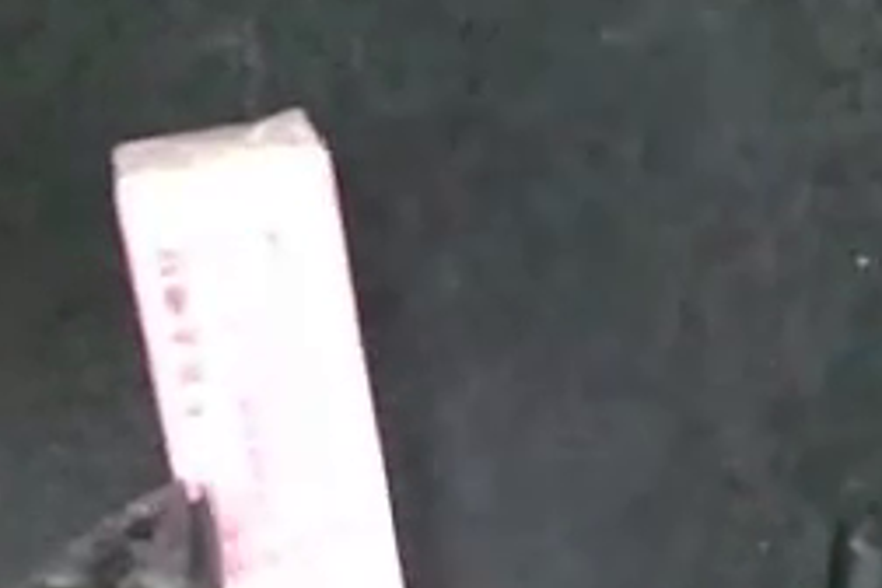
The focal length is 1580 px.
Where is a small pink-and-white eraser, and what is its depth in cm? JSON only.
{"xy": [232, 239], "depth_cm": 12.6}
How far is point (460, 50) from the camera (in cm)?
13.4
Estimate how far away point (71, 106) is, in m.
0.13
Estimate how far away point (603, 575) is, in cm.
14.9
